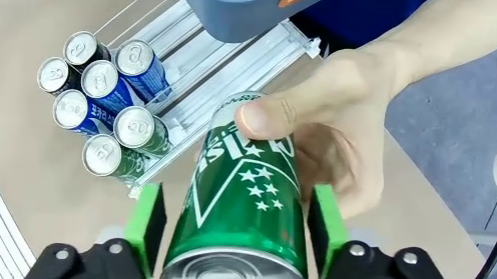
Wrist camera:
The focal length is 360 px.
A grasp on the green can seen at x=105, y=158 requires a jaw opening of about 4 centimeters.
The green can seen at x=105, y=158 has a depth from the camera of 42 centimeters.
